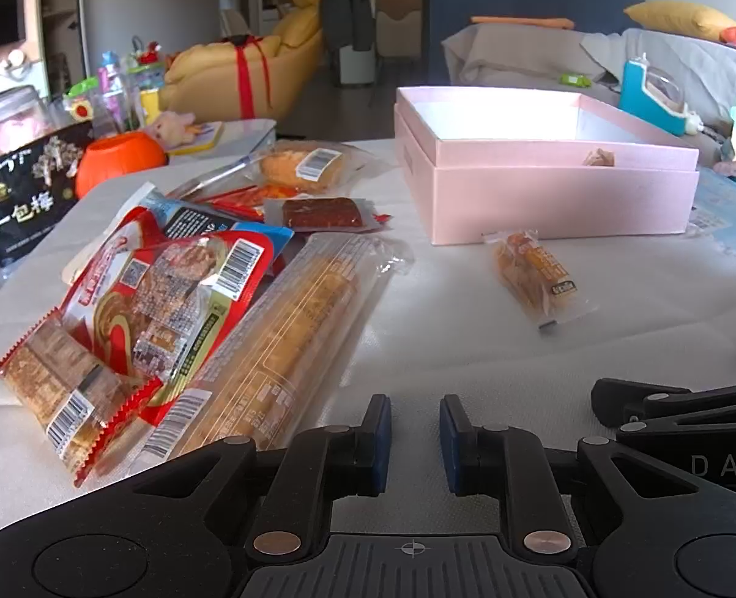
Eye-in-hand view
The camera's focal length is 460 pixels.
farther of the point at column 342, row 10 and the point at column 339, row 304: The point at column 342, row 10
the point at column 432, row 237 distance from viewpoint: 0.28 m
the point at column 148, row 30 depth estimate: 3.03 m
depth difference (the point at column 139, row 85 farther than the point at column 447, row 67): 1.18 m
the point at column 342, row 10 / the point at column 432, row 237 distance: 1.77 m
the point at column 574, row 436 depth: 0.16 m
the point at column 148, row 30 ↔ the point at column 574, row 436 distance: 4.15 m
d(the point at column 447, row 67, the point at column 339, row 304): 1.87 m
